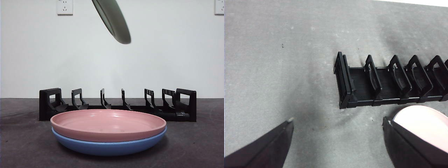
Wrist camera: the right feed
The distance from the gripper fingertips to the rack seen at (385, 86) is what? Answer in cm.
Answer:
33.9 centimeters.
